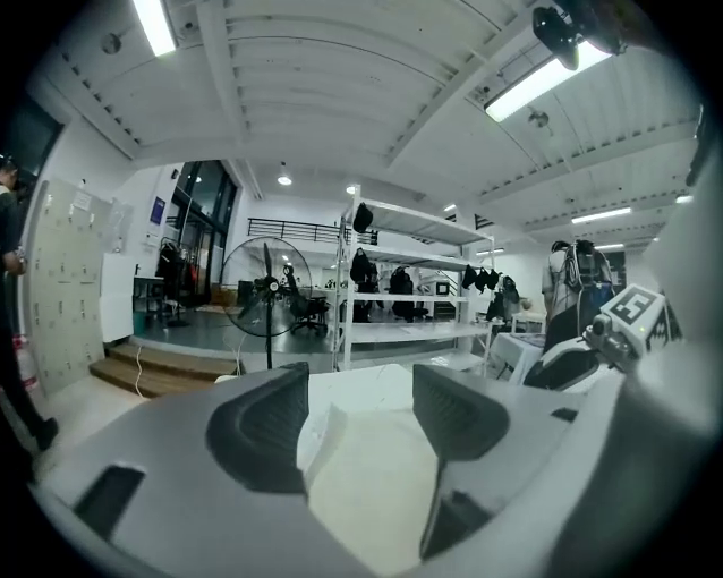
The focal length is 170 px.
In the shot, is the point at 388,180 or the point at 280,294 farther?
the point at 388,180

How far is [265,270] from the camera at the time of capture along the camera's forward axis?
48.06 inches

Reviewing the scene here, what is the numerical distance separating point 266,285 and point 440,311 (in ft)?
16.289

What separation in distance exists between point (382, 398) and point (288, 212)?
7.817 meters

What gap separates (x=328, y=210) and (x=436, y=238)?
19.758 feet

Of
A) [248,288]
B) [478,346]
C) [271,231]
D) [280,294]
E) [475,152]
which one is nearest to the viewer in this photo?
[248,288]

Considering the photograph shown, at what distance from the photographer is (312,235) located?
698.3 cm

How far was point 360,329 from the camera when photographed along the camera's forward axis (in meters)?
1.736

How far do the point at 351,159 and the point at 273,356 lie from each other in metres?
2.611

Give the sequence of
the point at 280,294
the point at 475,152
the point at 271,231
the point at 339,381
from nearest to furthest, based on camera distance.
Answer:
the point at 339,381
the point at 280,294
the point at 475,152
the point at 271,231

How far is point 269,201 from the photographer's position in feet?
20.829

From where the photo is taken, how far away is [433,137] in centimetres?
154.0

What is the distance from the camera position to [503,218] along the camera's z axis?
2986 millimetres

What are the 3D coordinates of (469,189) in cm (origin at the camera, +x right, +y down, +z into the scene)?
(193.5, -176.3, 249.1)

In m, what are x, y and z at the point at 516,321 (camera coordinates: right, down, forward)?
(2.562, 0.551, 2.252)

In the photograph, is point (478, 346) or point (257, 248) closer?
point (257, 248)

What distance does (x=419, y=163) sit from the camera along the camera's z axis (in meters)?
2.057

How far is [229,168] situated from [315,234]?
4116 mm

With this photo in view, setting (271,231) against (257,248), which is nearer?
(257,248)

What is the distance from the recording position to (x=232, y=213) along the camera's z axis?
5.136m

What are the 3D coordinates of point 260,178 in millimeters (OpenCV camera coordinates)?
(-3855, -4189, 5232)

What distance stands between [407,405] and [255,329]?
3.937 ft

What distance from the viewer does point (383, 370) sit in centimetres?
66.1
